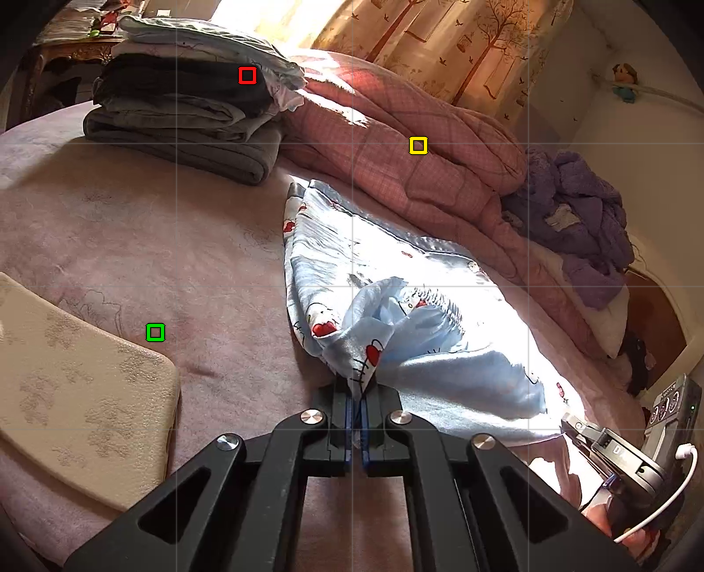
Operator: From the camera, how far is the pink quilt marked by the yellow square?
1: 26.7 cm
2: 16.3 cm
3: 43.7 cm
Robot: 3
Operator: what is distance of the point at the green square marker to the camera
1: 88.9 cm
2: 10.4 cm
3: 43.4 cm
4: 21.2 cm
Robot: 2
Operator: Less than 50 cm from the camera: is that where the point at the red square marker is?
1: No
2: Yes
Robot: 2
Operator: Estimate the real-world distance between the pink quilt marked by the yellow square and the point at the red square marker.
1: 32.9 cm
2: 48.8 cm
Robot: 1
